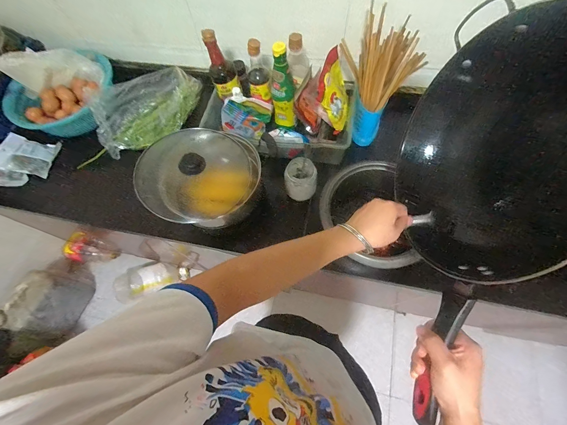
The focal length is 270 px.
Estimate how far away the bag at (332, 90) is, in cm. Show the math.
Edge pixels: (331, 49), (335, 136)
Actual size ~ 24.4 cm
Size in the image = sqrt((335 - 331)**2 + (136 - 49)**2) = 87 px
Depth = focal length * actual size / size in the image = 270 * 24.4 / 87 = 75.7 cm
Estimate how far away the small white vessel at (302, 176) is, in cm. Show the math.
Edge pixels: (300, 156), (300, 201)
Actual size ~ 11.6 cm
Size in the image = 201 - 156 = 45 px
Depth = focal length * actual size / size in the image = 270 * 11.6 / 45 = 69.6 cm
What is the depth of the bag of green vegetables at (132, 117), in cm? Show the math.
Edge pixels: (77, 168), (200, 82)
Actual size ~ 46.2 cm
Size in the image = sqrt((200 - 77)**2 + (168 - 82)**2) = 150 px
Depth = focal length * actual size / size in the image = 270 * 46.2 / 150 = 83.2 cm
